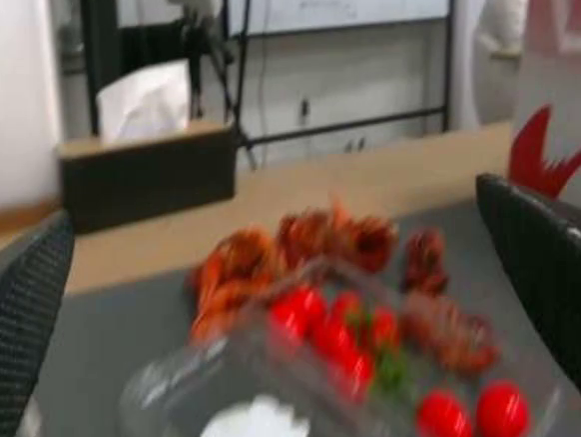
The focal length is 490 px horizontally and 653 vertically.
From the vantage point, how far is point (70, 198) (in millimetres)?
541

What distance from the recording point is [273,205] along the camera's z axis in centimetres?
65.2

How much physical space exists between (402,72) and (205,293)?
3.024 meters

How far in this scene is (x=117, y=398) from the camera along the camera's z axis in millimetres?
336

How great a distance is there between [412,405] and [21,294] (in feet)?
0.909

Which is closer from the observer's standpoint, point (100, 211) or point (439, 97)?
point (100, 211)

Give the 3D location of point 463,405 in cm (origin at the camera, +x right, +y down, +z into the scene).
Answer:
(10.9, 8.9, 33.5)

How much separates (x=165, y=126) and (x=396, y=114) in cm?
282.4

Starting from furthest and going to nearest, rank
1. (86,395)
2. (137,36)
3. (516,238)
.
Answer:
(137,36) → (86,395) → (516,238)

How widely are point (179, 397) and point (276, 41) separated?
256.6cm

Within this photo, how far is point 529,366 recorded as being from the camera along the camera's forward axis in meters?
0.367

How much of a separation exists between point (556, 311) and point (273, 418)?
0.237 meters

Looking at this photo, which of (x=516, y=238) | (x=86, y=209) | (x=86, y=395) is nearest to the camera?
(x=516, y=238)

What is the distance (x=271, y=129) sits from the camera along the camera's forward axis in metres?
2.891

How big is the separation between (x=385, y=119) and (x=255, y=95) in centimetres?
94.0

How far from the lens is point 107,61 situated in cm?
75.0

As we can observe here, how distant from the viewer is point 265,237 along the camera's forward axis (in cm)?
46.1

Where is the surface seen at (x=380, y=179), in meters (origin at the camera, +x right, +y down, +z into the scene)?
(0.128, -0.043, 0.729)

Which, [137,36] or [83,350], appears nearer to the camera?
[83,350]

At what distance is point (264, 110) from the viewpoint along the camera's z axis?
2.833 metres

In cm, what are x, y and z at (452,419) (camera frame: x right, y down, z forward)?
(8.8, 8.2, 28.8)

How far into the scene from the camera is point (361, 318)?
0.360 m

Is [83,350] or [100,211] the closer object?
[83,350]
